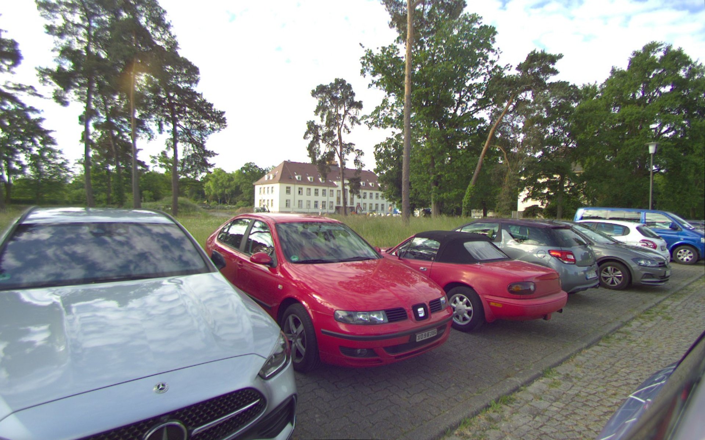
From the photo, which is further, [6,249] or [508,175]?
[508,175]

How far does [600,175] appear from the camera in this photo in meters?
48.1

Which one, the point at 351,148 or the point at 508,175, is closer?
the point at 508,175

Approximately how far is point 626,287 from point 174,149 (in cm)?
4439

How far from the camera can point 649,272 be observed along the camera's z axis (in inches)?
305

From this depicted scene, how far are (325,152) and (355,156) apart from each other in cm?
492

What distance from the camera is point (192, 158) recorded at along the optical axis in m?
43.5

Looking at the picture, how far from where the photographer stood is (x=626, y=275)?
7.91 m

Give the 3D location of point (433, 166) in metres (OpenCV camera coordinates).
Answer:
(10.88, -5.99, 46.09)

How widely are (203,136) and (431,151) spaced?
28993 millimetres

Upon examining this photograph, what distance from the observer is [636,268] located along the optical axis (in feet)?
25.6

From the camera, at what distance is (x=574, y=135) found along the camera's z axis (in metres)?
49.6

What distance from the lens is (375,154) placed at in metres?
77.5

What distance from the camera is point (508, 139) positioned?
43.8 metres

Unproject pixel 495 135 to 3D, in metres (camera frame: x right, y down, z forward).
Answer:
(17.81, -9.36, 44.07)

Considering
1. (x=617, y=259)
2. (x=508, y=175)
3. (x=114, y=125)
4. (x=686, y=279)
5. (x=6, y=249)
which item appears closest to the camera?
(x=6, y=249)

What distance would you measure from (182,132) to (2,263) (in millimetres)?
48106

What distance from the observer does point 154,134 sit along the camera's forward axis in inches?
1733

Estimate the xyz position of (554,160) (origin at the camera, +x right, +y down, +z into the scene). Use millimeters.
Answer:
(26421, -6856, 46605)

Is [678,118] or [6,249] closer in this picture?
[6,249]

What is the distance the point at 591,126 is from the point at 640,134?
642cm

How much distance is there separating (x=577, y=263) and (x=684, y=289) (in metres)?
4.27

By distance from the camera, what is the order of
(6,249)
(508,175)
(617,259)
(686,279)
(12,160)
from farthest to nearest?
(12,160), (508,175), (686,279), (617,259), (6,249)
